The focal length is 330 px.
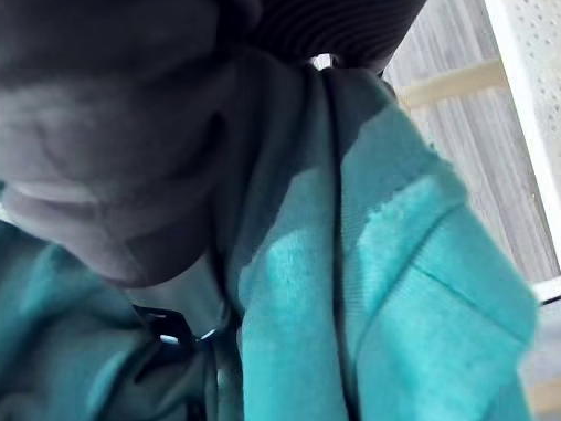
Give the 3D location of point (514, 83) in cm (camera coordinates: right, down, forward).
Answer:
(18.8, -10.2, 26.8)

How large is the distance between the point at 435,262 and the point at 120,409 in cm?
7.4

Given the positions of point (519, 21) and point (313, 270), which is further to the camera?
point (519, 21)

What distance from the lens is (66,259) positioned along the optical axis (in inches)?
2.78

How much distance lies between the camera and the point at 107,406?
0.238 ft

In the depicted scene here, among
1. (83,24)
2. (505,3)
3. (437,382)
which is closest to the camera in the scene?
(83,24)

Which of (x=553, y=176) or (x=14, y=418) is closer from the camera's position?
(x=14, y=418)

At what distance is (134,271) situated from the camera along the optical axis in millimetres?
64

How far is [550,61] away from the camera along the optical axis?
0.27 metres

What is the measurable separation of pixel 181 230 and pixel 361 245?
0.04 metres

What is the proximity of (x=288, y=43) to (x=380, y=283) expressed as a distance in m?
0.05

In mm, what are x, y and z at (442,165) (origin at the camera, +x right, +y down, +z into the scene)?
(32, -9, 66)

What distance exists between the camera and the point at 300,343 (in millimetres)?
65

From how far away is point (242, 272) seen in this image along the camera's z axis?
2.73 inches

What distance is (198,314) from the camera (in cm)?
7.5

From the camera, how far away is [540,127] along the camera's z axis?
0.27m

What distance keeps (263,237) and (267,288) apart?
0.01 metres
